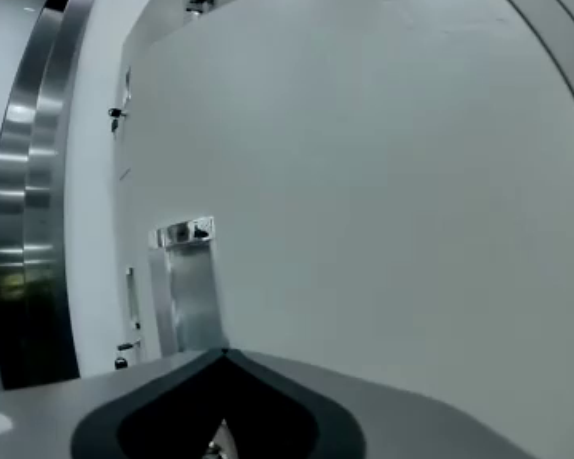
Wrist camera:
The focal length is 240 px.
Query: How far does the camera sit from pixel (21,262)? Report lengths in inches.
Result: 10.0 in
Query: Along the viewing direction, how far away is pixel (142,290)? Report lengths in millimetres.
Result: 322 mm
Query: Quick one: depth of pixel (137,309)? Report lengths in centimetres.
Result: 33.4 cm
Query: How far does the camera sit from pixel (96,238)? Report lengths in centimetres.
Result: 38.6 cm
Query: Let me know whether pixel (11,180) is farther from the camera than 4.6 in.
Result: yes
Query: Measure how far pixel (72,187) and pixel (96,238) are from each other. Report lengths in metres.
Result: 0.119 m
